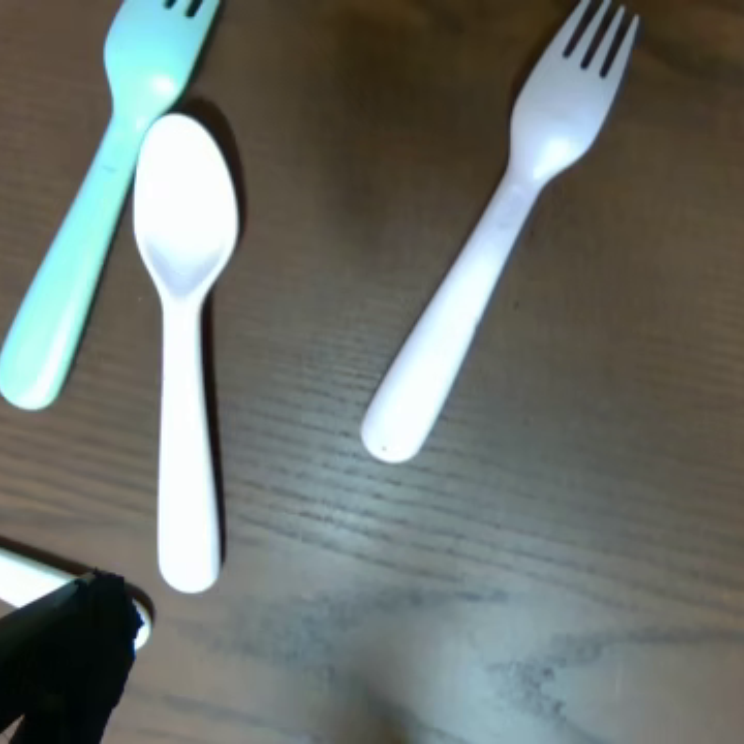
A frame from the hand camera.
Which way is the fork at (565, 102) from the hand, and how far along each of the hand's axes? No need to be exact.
Roughly 4 centimeters to the right, 6 centimeters up and 14 centimeters forward.
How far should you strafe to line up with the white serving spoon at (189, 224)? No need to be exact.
8 centimeters to the left, approximately.
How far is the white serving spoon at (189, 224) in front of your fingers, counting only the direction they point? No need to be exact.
14 centimeters along the approach axis.
